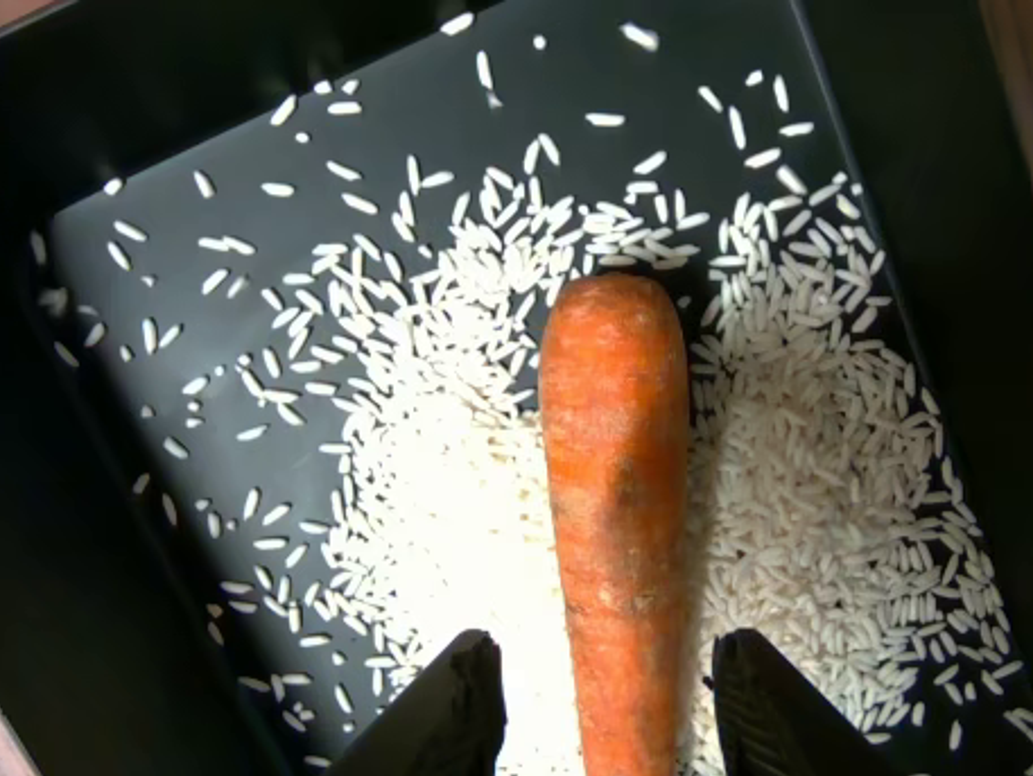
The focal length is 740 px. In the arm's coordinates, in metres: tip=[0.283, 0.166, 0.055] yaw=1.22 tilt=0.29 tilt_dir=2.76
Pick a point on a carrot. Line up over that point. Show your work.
Carrot: pixel (613, 360)
Where the gripper would land: (594, 560)
Error right in the image: about 0.004 m
Error up in the image: about 0.036 m
Image right, in the arm's axes = (cos(yaw), sin(yaw)) = (cos(1.22), sin(1.22)) = (0.344, 0.939)
Image up, in the arm's axes = (-sin(yaw), cos(yaw)) = (-0.939, 0.344)
Move = error right * image right + error up * image up = 0.004 * (0.344, 0.939) + 0.036 * (-0.939, 0.344) = (-0.032, 0.016) m
Goal = tip + move = (0.283, 0.166) + (-0.032, 0.016) = (0.251, 0.182) m
Length of the move = sqrt((-0.032)^2 + 0.016^2) = 0.036 m
Lined up to begin with (within 0.02 m)? 0.036 >= 0.02, so no
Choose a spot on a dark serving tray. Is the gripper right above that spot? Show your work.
Dark serving tray: pixel (111, 82)
Where the gripper would land: (594, 560)
Error right in the image: about -0.082 m
Error up in the image: about 0.082 m
Image right, in the arm's axes = (cos(yaw), sin(yaw)) = (cos(1.22), sin(1.22)) = (0.344, 0.939)
Image up, in the arm's axes = (-sin(yaw), cos(yaw)) = (-0.939, 0.344)
Move = error right * image right + error up * image up = -0.082 * (0.344, 0.939) + 0.082 * (-0.939, 0.344) = (-0.105, -0.049) m
Goal = tip + move = (0.283, 0.166) + (-0.105, -0.049) = (0.178, 0.117) m
Length of the move = sqrt((-0.105)^2 + (-0.049)^2) = 0.116 m
Lined up (within 0.02 m)? 0.116 >= 0.02, so no
